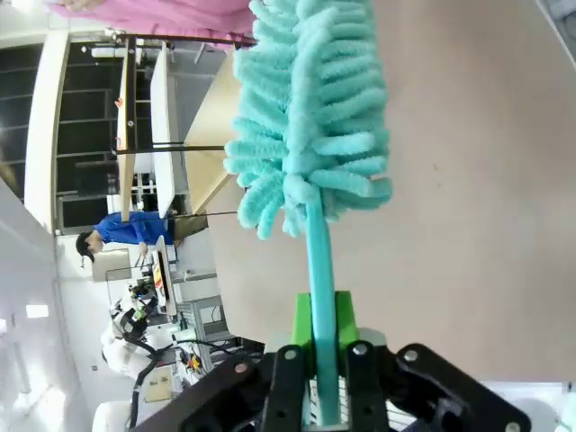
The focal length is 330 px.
closest to cam between the fluffy teal duster at column 311, row 116 and the surface at column 111, row 81? the fluffy teal duster at column 311, row 116
Straight-line distance, the fluffy teal duster at column 311, row 116 to the surface at column 290, row 74, in meters? 0.03 m
Camera-to-surface at column 290, row 74 range, in meters? 0.14 m
Could you work out the distance between the surface at column 63, row 67 and the surface at column 29, row 150, in meters? 1.46 m
